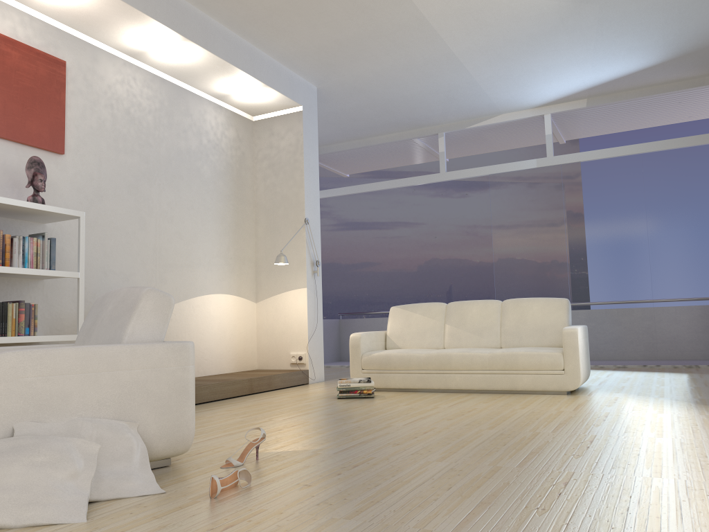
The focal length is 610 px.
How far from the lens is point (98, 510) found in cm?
219

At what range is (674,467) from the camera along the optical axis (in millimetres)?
2554

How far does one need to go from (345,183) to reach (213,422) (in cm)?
1013

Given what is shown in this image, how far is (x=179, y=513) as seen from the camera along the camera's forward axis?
2.12 m

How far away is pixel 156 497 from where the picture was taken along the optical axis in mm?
2331

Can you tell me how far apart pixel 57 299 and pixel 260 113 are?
3.51 metres

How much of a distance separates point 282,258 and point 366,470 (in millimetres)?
3957

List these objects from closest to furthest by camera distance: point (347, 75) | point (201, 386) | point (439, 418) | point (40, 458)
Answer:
point (40, 458), point (439, 418), point (201, 386), point (347, 75)

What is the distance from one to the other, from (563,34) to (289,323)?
430 cm

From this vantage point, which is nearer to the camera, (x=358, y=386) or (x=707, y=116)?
(x=358, y=386)

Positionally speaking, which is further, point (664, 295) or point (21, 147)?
point (664, 295)

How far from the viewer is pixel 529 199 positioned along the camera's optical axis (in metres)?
8.54

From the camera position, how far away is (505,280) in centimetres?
860

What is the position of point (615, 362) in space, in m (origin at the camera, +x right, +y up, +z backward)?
(3.35, -1.24, -7.89)

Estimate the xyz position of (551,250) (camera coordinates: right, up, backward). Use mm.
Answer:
(2679, 212, -8351)

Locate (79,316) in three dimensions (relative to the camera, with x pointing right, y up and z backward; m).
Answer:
(-2.04, -0.38, -4.57)

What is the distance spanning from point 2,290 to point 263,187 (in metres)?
3.43

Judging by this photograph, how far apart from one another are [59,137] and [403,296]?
9.76m

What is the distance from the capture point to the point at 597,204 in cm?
813

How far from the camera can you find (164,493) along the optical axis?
2.39 meters

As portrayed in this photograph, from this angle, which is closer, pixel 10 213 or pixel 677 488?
pixel 677 488

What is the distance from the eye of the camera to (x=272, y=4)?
5.62 m

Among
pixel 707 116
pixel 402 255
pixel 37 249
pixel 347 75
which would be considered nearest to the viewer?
pixel 37 249
